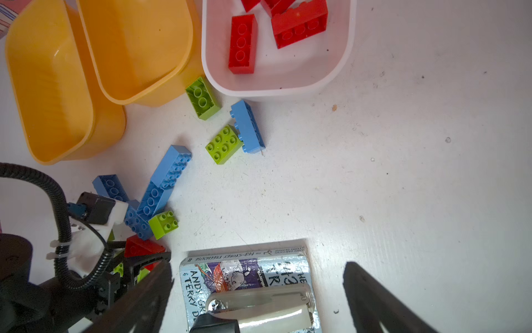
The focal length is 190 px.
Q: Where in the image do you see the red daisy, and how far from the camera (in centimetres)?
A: I don't see a red daisy.
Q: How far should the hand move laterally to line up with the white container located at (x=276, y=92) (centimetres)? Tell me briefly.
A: 2.5 cm right to line up with the white container located at (x=276, y=92).
